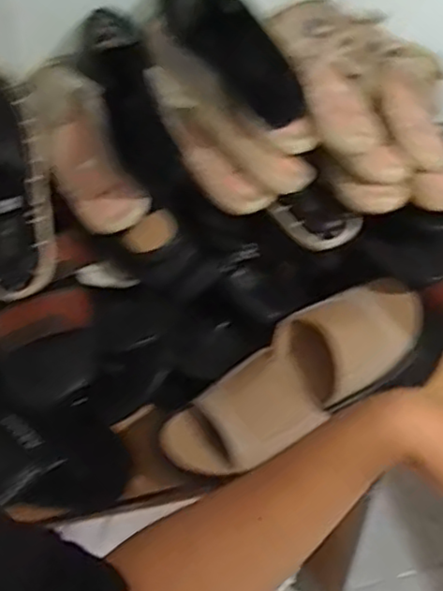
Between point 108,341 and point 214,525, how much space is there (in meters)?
0.31

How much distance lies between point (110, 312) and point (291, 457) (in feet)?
1.11

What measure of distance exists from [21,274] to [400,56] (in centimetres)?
44.9

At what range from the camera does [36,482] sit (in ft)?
2.17

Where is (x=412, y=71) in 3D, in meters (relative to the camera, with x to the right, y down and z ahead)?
(0.204, -0.239, 0.720)

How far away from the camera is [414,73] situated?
2.361ft

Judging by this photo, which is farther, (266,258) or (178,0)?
(266,258)

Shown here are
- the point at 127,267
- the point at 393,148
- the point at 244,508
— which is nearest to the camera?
the point at 244,508

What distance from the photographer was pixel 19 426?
0.70 metres

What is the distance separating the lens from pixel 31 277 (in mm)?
597

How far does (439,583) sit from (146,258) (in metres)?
1.07

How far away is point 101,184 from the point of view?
684mm

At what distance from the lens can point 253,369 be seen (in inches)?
27.71

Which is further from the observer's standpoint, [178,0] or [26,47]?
[26,47]

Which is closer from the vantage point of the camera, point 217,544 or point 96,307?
point 217,544

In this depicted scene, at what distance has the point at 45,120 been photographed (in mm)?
656

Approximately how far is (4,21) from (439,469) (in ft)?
2.07

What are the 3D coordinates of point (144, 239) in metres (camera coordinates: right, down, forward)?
(-0.076, -0.056, 0.665)

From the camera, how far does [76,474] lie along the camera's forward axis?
67.6 centimetres

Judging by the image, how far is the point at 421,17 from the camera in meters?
1.01

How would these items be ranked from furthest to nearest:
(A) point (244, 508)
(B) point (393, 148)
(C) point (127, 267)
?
(C) point (127, 267), (B) point (393, 148), (A) point (244, 508)

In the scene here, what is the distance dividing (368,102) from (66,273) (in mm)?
346

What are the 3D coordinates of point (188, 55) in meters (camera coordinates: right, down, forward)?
(-0.033, -0.242, 0.667)
